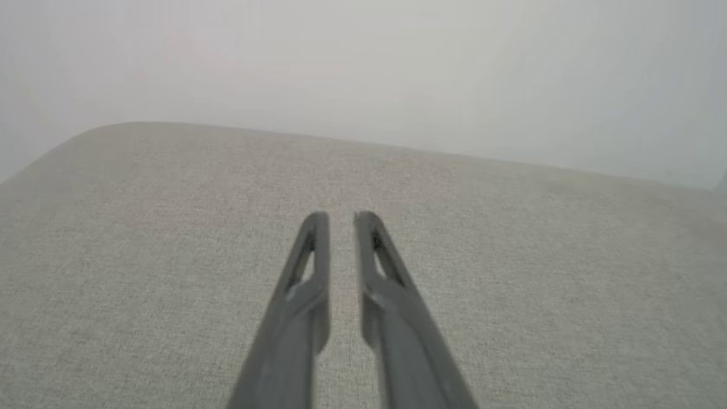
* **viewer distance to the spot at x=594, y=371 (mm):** 279
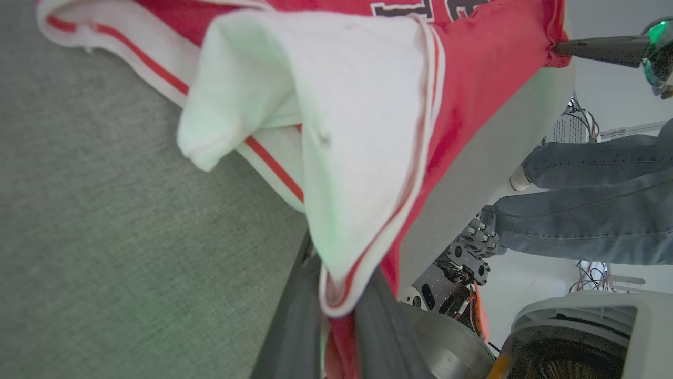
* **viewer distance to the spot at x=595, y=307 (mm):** 280
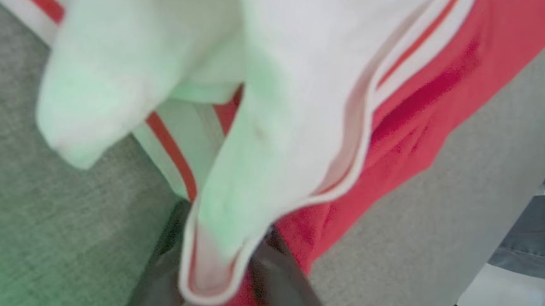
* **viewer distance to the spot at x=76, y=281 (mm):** 67
